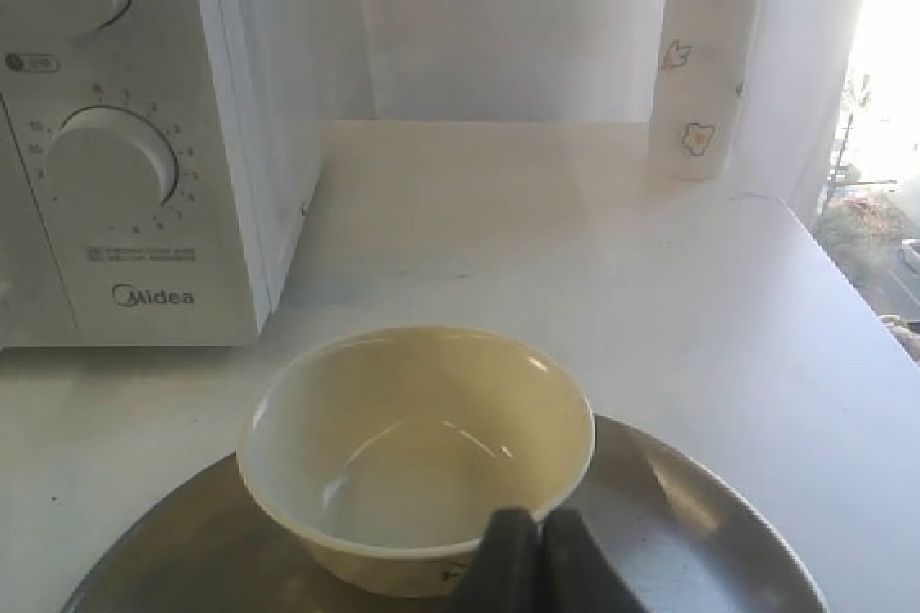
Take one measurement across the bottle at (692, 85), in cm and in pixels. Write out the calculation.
Real span ≈ 6.3 cm
Endpoints: (657, 81), (743, 92)
Span in the image = sqrt((743 - 657)^2 + (92 - 81)^2) = 87 px
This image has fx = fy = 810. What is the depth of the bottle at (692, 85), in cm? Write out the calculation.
Distance from the camera = focal length * real span / span in the image = 810 * 6.3 / 87 = 58.7 cm
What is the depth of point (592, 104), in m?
0.816
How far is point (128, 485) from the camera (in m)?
0.353
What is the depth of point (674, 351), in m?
0.452
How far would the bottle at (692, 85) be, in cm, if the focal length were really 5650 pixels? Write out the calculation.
Distance from the camera = focal length * real span / span in the image = 5650 * 6.3 / 87 = 409.1 cm
